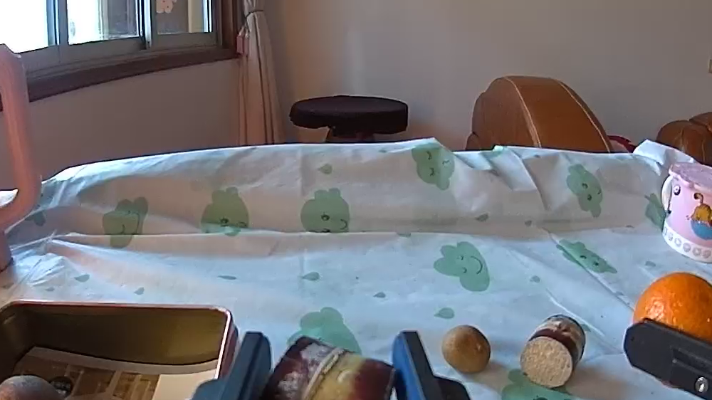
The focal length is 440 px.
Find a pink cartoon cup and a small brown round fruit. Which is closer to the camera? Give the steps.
Pink cartoon cup: at (700, 195), depth ≈ 32.1 cm
Small brown round fruit: at (463, 346), depth ≈ 22.9 cm
Compare the depths: 22.9 < 32.1
Closer: small brown round fruit
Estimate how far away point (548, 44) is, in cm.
210.1
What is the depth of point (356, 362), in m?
0.104
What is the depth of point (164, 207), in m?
0.393
